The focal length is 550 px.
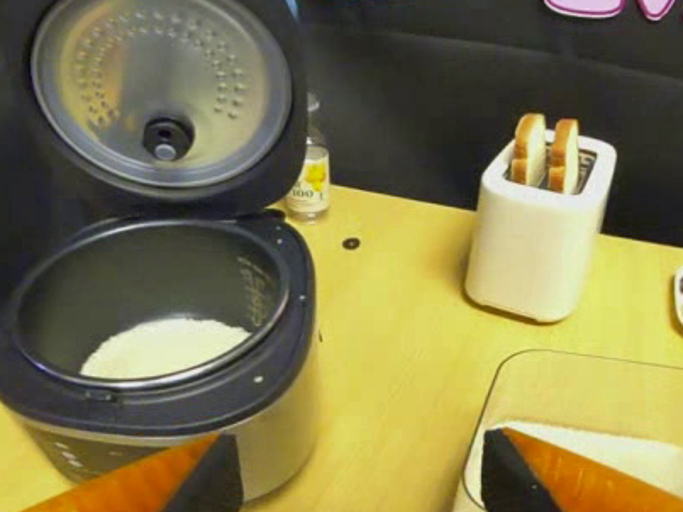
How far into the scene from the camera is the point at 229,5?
0.316 metres

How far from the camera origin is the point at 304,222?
2.516 feet

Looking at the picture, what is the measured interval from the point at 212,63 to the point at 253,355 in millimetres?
235

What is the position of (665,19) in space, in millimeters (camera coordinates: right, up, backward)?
(448, 360, -583)

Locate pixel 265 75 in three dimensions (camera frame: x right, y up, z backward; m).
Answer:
(-0.057, 0.147, -0.369)

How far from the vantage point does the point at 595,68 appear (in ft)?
2.168

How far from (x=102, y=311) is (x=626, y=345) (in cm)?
51.7

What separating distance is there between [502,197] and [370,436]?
277 mm

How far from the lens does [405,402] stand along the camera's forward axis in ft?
1.551

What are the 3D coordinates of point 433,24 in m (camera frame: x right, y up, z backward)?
(0.133, 0.384, -0.721)

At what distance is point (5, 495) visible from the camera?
348mm

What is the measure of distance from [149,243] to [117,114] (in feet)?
0.421

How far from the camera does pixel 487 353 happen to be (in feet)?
1.716

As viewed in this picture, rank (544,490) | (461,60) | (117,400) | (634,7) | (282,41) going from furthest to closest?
1. (461,60)
2. (634,7)
3. (282,41)
4. (117,400)
5. (544,490)

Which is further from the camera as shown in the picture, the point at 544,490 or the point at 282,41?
the point at 282,41

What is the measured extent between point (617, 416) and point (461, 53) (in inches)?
23.24

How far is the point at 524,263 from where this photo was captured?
52.0 centimetres

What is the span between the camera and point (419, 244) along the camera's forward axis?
0.709m

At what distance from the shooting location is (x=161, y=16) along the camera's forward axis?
329mm

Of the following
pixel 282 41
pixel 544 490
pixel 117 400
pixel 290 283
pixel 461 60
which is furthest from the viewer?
pixel 461 60

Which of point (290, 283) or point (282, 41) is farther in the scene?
point (290, 283)

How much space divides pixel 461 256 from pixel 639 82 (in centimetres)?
38.3

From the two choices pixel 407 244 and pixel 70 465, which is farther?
pixel 407 244
